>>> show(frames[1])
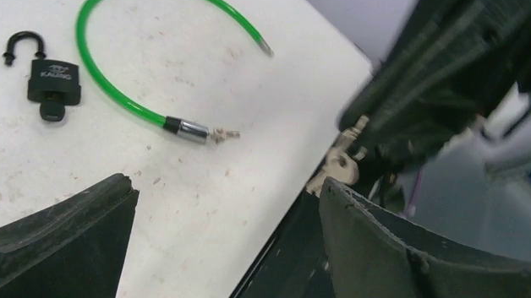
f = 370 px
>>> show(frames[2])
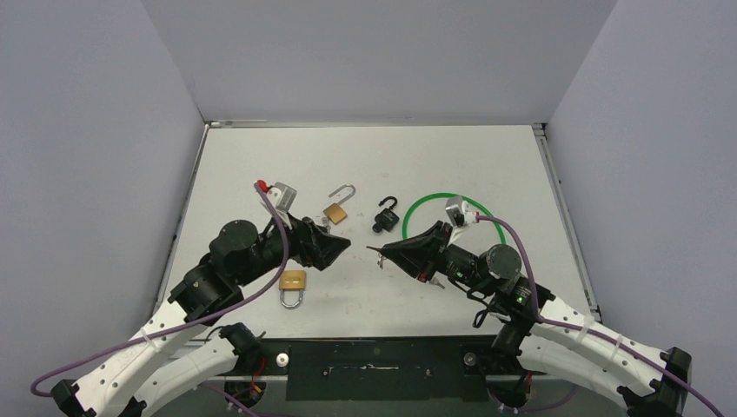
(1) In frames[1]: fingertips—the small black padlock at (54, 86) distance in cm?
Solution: About 34.5 cm straight-line.
